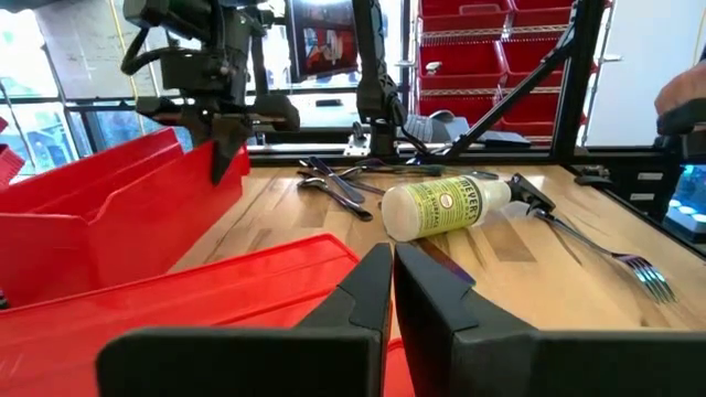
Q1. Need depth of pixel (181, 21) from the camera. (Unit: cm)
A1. 37.7 centimeters

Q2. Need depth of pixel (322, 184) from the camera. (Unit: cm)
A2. 65.1 centimeters

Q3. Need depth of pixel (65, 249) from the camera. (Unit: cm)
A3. 31.0 centimeters

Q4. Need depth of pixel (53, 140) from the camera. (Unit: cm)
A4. 345.7 centimeters

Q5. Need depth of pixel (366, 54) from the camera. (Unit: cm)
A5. 66.7 centimeters

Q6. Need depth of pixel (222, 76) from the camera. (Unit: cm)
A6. 37.6 centimeters

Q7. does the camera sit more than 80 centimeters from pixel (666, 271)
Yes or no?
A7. No

